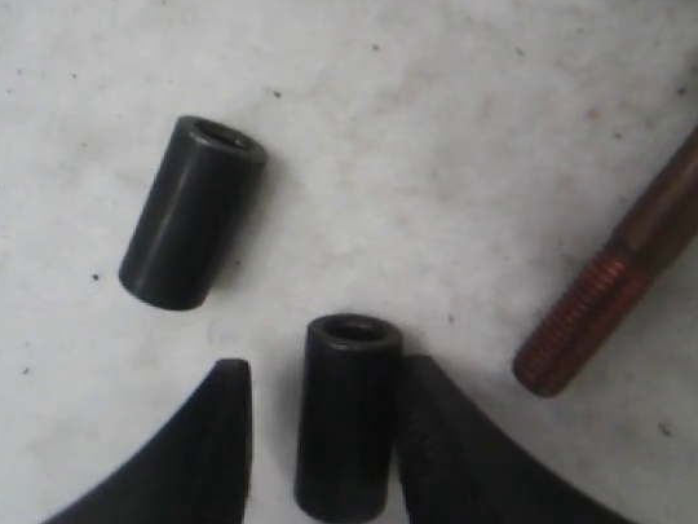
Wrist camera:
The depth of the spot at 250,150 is 11.3 cm.
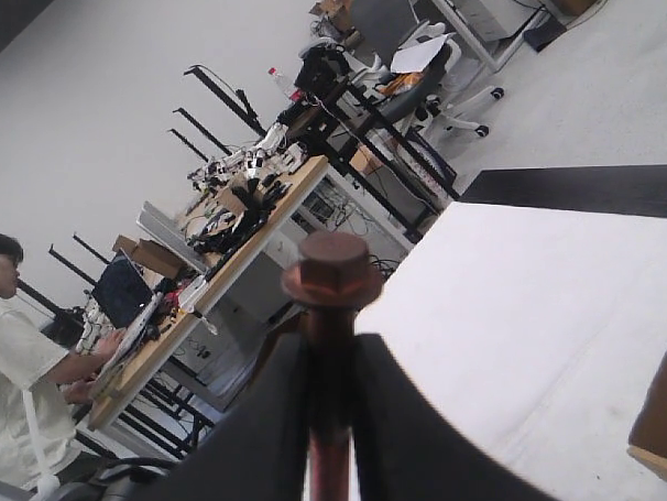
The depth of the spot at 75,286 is 485.5 cm.
